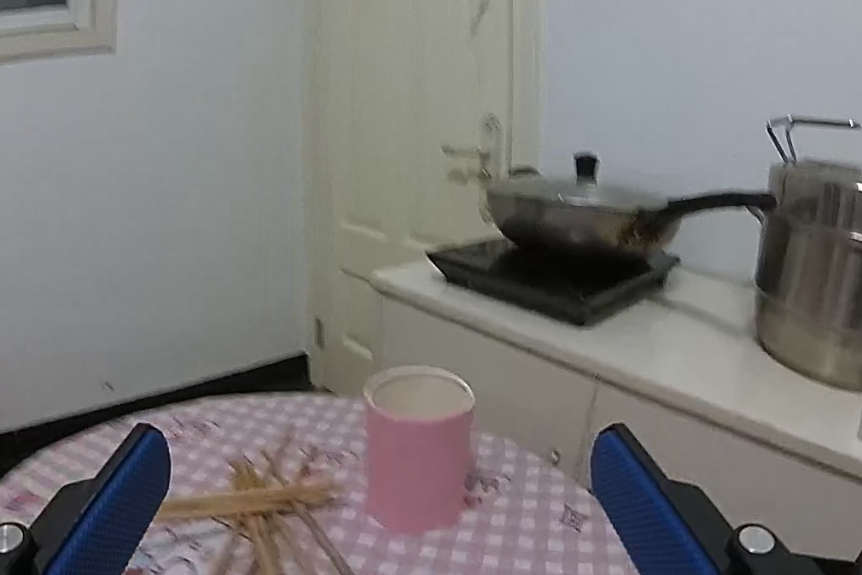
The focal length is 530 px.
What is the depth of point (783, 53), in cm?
63.3
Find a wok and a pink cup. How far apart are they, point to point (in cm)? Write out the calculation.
Wok: at (544, 214), depth ≈ 67.2 cm
Pink cup: at (430, 448), depth ≈ 35.6 cm
Offset across the image ≈ 27.4 cm
Depth offset = 67.2 - 35.6 = 31.6 cm
Straight-line distance = √(offset across the image² + depth offset²) = √(27.4² + 31.6²) = 41.8 cm
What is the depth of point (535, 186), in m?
0.81
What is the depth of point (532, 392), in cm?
60.3
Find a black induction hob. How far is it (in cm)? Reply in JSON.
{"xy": [577, 290], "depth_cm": 62.5}
